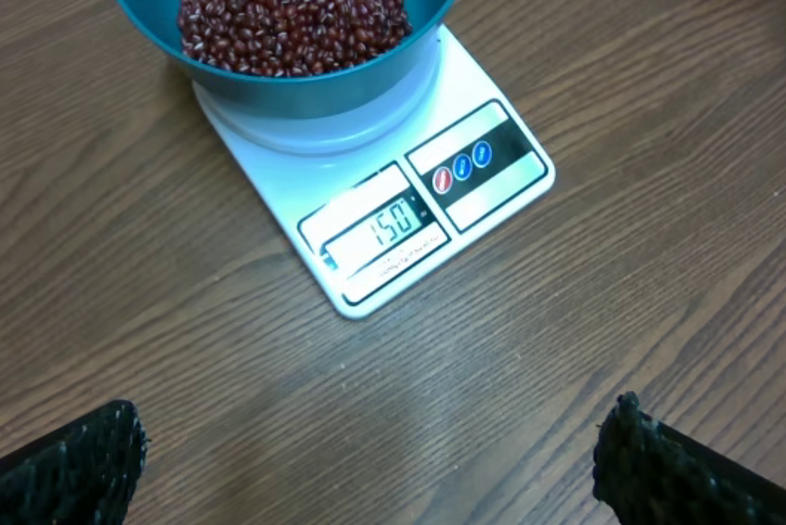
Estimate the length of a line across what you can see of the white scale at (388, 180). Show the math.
Actual span ≈ 15.1 cm
Edge pixels: (270, 208), (478, 64)
Apparent span = √((478 − 270)² + (208 − 64)²) = 253 px
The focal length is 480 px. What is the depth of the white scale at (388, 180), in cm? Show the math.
Depth = focal length × actual span ÷ apparent span = 480 × 15.1 ÷ 253 = 28.6 cm
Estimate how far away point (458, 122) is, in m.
0.280
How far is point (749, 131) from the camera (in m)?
0.308
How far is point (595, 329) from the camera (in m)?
0.274
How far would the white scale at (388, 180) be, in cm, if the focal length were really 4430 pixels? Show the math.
Depth = focal length × actual span ÷ apparent span = 4430 × 15.1 ÷ 253 = 264.4 cm
